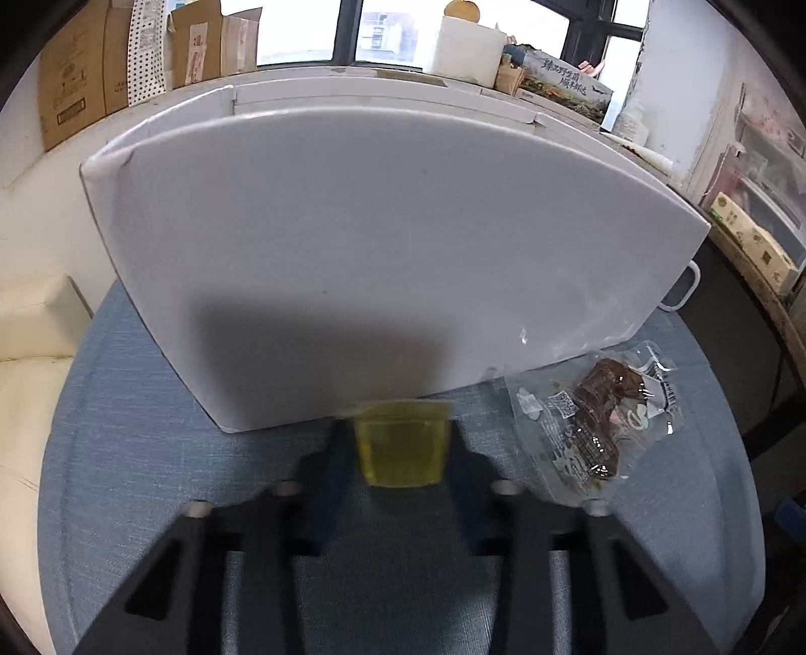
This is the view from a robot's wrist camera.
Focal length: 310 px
I need the brown snack at the small yellow jelly cup. Do I move it left or right in the picture?
left
Taking the brown snack as the starting point, is the white box at (383,242) up or down in the frame?
up
Is the small yellow jelly cup broader than 6 centimeters? Answer yes or no.
no
With the white box at (383,242) as the reference, is the small yellow jelly cup down or up on screen?
down
With the brown snack as the goal, is the required motion of the white box at (383,242) to the left or to the right in the image?
right
